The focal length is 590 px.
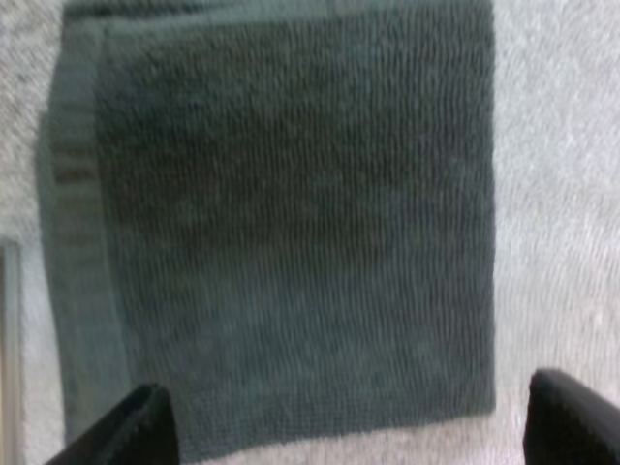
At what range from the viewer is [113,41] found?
0.189m

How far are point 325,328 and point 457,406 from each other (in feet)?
0.211

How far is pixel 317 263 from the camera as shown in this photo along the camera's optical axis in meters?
0.204

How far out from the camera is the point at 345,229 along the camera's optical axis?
0.660ft

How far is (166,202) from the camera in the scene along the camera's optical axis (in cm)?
19.8

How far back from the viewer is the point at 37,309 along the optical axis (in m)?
0.222

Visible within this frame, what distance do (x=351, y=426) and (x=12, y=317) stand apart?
0.439ft

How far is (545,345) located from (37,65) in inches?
8.32

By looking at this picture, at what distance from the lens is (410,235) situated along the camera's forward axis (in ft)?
0.662

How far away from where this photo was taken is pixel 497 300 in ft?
0.743

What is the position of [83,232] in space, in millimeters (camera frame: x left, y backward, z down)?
(82, -203, -4)

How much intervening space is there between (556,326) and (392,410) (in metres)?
0.071

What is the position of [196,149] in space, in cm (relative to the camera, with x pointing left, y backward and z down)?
(4.1, -19.4, -3.1)

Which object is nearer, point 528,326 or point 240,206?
point 240,206

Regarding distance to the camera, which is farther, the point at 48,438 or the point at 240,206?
the point at 48,438

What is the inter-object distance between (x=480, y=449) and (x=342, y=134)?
141 millimetres

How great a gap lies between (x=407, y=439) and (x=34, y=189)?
171mm

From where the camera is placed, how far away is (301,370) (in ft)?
0.700

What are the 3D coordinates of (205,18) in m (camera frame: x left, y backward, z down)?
(0.037, -0.188, -0.071)

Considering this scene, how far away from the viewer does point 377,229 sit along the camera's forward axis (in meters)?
0.201

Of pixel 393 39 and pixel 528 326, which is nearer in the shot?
pixel 393 39
